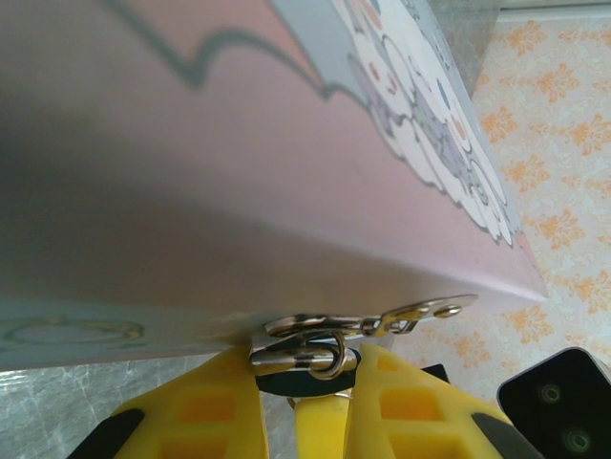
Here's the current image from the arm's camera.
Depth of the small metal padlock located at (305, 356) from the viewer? 0.079 meters
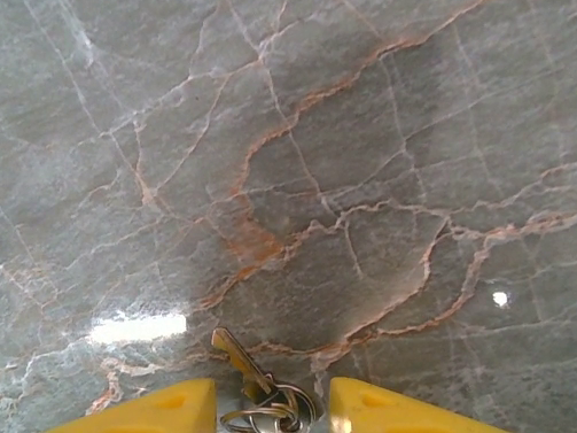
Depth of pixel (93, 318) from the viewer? 0.097 meters
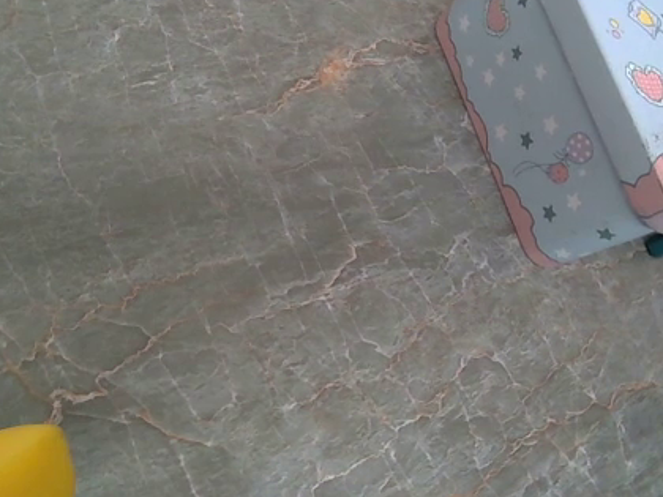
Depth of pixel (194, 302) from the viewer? 0.201 meters
